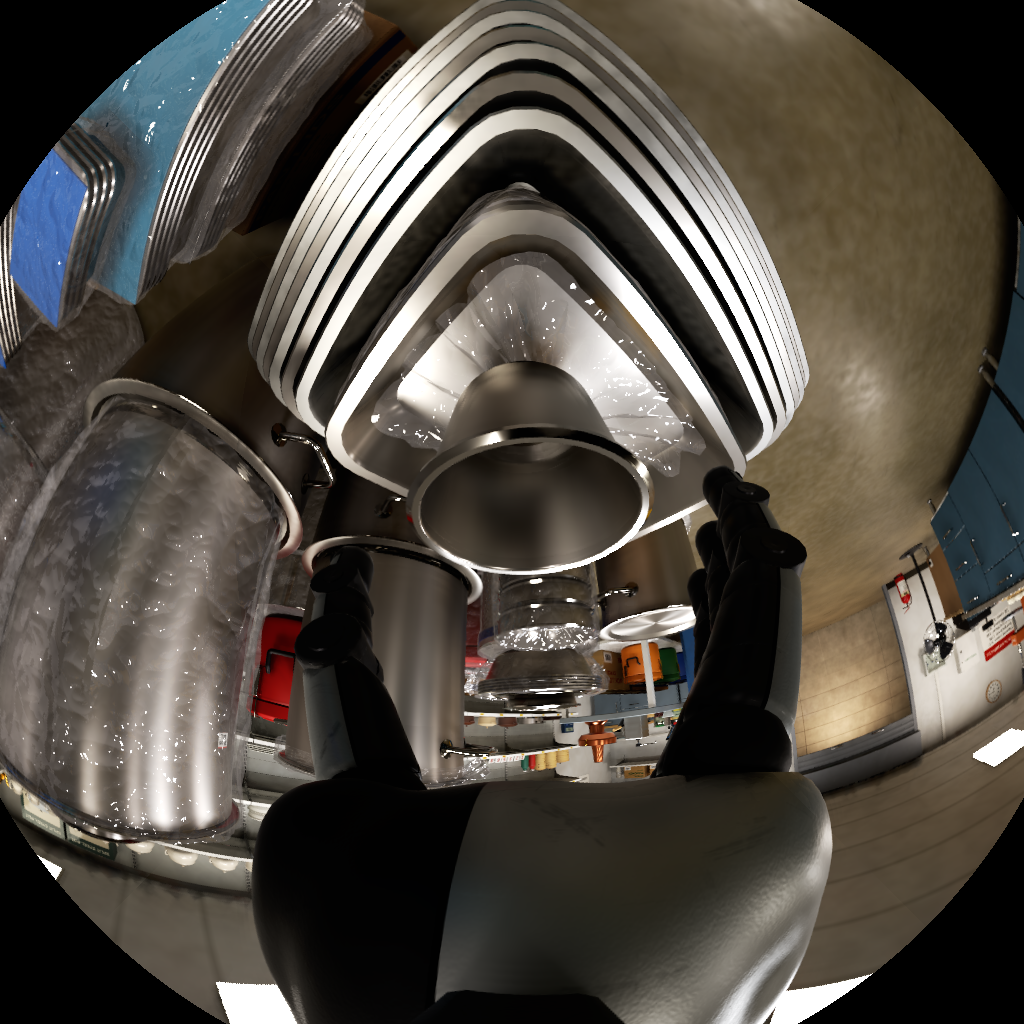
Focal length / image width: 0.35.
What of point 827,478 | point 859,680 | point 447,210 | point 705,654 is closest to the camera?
point 705,654

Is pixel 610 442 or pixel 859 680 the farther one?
pixel 859 680

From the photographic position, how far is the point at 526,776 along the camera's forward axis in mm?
3347

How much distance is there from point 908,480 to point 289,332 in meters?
2.44

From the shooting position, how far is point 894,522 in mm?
1384

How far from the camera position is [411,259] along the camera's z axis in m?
0.19

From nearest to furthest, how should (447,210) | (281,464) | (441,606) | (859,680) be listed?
(447,210)
(281,464)
(441,606)
(859,680)

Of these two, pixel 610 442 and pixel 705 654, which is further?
pixel 610 442

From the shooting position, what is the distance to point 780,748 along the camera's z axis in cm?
2.8

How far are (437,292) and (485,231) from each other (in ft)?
0.12

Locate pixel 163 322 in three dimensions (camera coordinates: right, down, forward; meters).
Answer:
(-0.891, -0.485, 0.488)

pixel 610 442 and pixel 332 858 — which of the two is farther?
pixel 610 442

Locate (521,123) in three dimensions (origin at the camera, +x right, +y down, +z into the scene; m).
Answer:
(0.004, -0.174, 0.089)

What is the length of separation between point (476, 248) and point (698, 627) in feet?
0.56

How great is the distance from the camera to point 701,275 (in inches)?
5.87

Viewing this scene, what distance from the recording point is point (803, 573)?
1.92 metres

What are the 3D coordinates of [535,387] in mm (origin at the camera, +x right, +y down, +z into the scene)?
(11, -56, 153)

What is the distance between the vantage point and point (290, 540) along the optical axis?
480mm

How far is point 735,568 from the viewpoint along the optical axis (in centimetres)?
7.1

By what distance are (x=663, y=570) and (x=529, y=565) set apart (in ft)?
1.75

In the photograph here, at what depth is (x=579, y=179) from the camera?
0.13 m

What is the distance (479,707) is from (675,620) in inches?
131.44
